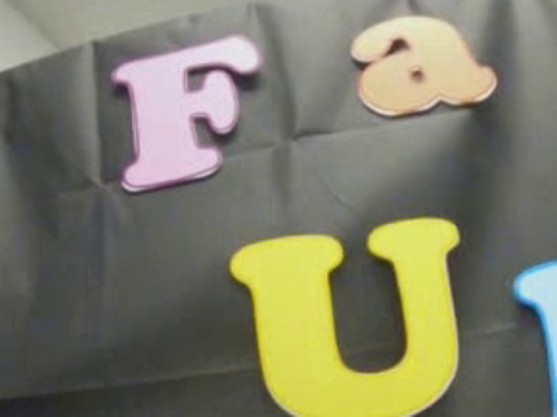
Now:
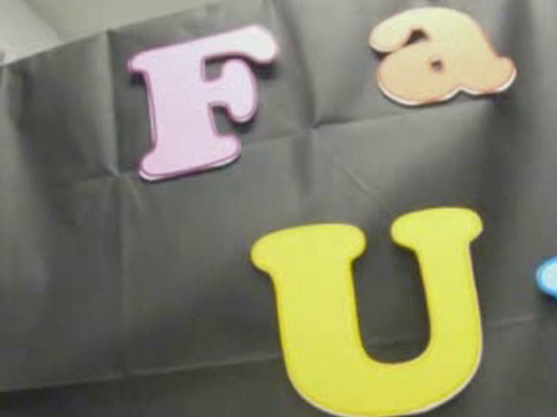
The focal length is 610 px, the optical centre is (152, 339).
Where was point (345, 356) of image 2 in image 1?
[322, 366]
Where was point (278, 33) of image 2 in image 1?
[260, 43]
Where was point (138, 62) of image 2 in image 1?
[122, 73]
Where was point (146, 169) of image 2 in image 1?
[128, 180]
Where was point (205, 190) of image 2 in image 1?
[187, 201]
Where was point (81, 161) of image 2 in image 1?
[66, 172]
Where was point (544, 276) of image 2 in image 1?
[522, 286]
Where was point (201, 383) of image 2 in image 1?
[185, 392]
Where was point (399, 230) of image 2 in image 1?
[376, 241]
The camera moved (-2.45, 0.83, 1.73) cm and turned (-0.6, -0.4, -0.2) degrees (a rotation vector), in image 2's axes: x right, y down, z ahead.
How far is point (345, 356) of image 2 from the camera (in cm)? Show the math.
Match in image 1: (322, 366)
Lens distortion: too large to triangulate
Depth by eye ≈ 87.9 cm
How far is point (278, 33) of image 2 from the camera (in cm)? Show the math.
Match in image 1: (260, 43)
Lens distortion: too large to triangulate
Depth by eye ≈ 106.8 cm
